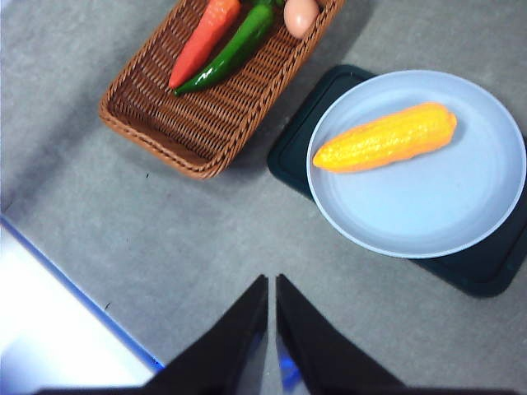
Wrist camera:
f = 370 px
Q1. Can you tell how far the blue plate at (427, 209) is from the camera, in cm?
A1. About 36.2cm from the camera.

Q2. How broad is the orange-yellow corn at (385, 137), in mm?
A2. Close to 44mm.

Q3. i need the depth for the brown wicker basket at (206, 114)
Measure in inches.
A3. Its depth is about 18.3in.

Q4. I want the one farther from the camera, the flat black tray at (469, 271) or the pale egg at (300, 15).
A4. That's the pale egg.

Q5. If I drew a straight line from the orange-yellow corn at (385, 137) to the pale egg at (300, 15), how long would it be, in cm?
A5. They're about 18.8cm apart.

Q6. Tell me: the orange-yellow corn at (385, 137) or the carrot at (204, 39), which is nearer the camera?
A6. Looks like the orange-yellow corn.

